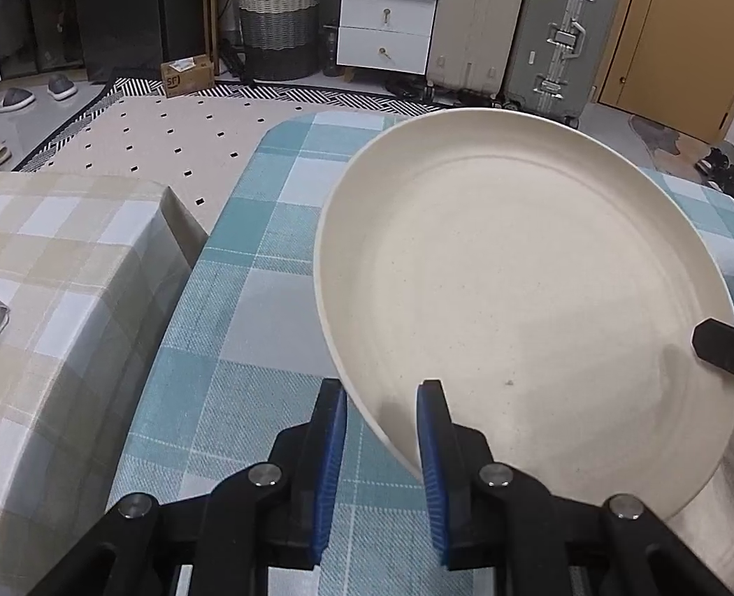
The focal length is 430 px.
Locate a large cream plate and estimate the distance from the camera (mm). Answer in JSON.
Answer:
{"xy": [519, 297], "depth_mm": 197}

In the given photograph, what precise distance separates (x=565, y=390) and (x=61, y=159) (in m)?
1.841

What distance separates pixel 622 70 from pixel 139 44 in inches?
107.00

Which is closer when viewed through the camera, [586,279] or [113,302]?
[586,279]

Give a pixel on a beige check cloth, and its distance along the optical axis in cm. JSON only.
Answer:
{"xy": [44, 262], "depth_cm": 45.6}

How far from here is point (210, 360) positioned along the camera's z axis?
286 millimetres

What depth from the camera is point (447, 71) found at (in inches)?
67.04

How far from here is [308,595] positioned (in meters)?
0.194

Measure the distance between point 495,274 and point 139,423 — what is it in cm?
23.9

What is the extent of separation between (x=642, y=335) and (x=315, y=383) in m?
0.206

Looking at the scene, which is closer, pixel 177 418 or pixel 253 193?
pixel 177 418

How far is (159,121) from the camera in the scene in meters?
1.534

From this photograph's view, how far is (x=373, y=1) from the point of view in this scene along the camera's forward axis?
4.944 ft

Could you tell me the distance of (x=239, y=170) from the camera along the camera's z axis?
133.1 cm

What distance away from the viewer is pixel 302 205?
40.3 centimetres

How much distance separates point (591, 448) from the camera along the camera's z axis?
0.534ft

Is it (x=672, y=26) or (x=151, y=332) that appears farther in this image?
(x=672, y=26)

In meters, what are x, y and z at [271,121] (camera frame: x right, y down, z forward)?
(-0.384, -0.698, 1.573)

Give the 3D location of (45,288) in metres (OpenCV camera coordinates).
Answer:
(-0.408, -0.007, 0.430)
